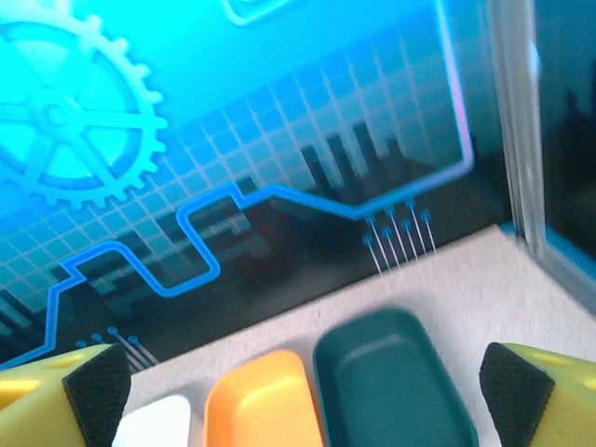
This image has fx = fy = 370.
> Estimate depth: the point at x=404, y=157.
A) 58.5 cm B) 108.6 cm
A) 58.5 cm
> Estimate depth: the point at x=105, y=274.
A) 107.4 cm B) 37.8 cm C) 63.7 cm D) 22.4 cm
C) 63.7 cm
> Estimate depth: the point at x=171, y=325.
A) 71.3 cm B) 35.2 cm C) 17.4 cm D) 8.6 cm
A) 71.3 cm
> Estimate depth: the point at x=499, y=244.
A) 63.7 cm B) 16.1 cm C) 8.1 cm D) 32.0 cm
A) 63.7 cm
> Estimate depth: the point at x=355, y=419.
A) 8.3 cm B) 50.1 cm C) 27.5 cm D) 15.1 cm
B) 50.1 cm
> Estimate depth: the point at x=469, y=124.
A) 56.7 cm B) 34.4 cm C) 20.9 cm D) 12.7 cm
A) 56.7 cm
